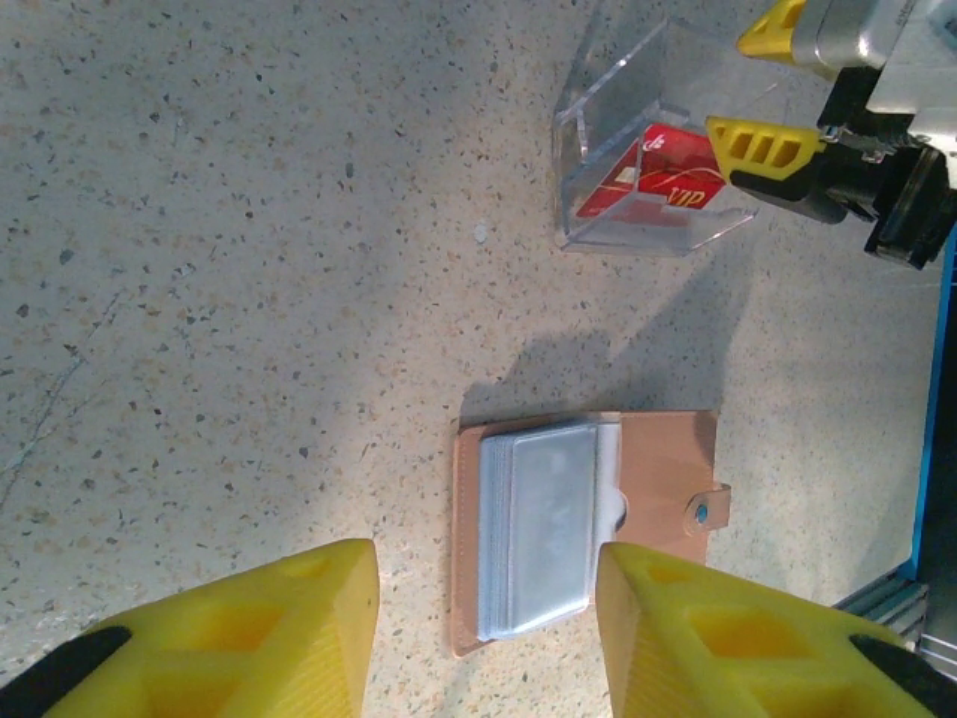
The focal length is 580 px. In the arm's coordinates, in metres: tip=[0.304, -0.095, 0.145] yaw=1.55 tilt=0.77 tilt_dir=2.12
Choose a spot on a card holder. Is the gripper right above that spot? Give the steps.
Card holder: at (666, 471)
Going straight down, the gripper lands at: (239, 432)
Gap right in the picture ≈ 0.213 m
Gap up in the picture ≈ -0.046 m
Picture right, in the arm's axes = (cos(yaw), sin(yaw)) = (cos(1.55), sin(1.55)) = (0.021, 1.000)
Picture up, in the arm's axes = (-sin(yaw), cos(yaw)) = (-1.000, 0.021)
Move = gap right * picture right + gap up * picture up = 0.213 * (0.021, 1.000) + (-0.046) * (-1.000, 0.021) = (0.050, 0.212) m
Target = tip + move = (0.304, -0.095) + (0.050, 0.212) = (0.354, 0.117) m
Distance to move = sqrt(0.050^2 + 0.212^2) = 0.218 m
Lined up (within 0.02 m)? 0.218 >= 0.02, so no
